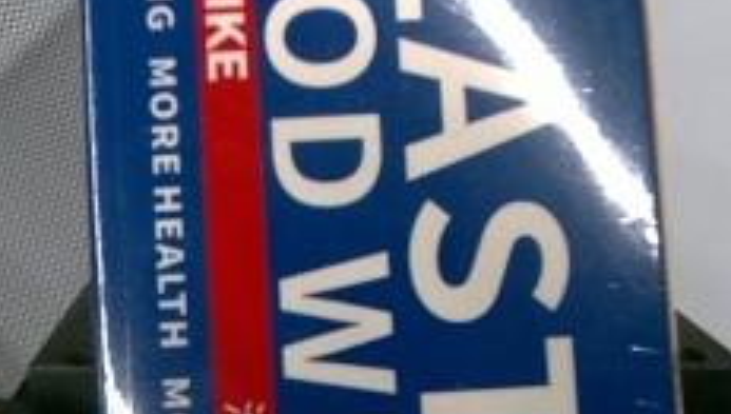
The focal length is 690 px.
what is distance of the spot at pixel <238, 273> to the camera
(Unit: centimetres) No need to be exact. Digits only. 6
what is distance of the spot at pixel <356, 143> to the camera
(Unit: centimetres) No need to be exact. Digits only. 6
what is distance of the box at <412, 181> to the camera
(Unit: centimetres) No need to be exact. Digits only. 6
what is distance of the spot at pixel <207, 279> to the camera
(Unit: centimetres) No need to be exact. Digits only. 6
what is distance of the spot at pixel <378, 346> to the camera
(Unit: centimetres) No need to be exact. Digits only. 6
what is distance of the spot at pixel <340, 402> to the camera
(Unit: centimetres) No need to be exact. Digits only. 6
